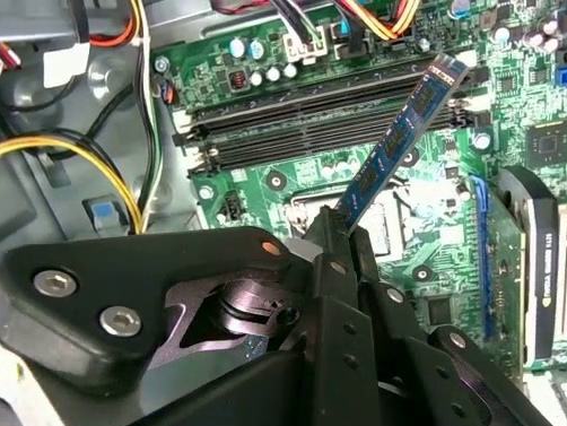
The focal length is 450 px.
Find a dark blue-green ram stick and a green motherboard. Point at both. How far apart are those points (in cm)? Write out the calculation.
Dark blue-green ram stick: pixel (445, 72), depth ~ 14.2 cm
Green motherboard: pixel (450, 240), depth ~ 26.5 cm
Difference across the image ~ 6.2 cm
Depth difference = 26.5 - 14.2 = 12.3 cm
Total distance = sqrt(difference across the image**2 + depth difference**2) = sqrt(6.2**2 + 12.3**2) = 13.8 cm
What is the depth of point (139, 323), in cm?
7.5
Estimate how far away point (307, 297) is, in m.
0.114
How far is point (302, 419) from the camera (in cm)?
7.2
